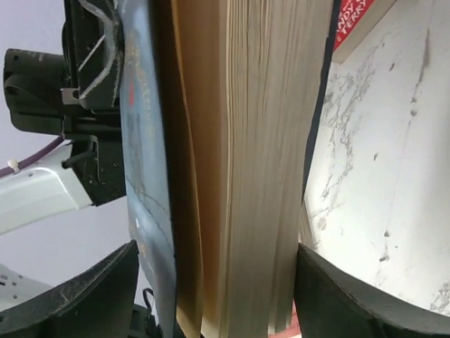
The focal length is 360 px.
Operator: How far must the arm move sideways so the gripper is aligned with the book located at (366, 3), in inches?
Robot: 5.4 in right
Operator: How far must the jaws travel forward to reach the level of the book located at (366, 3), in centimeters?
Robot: 26.1 cm
